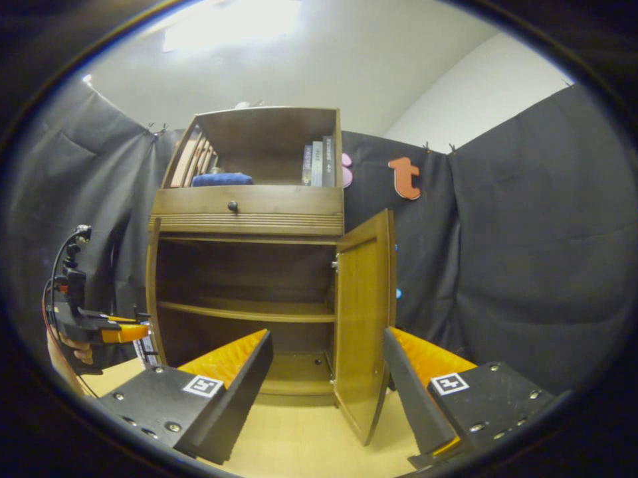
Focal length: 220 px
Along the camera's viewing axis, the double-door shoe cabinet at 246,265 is 86.2 cm out.
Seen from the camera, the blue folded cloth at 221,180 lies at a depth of 56.3 cm.
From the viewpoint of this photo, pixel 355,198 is 102.2 cm away.
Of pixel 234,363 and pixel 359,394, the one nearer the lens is pixel 234,363.
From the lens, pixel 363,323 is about 33.9 cm away.
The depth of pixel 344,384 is 40.9 cm.
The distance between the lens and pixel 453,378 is 5.9 cm.
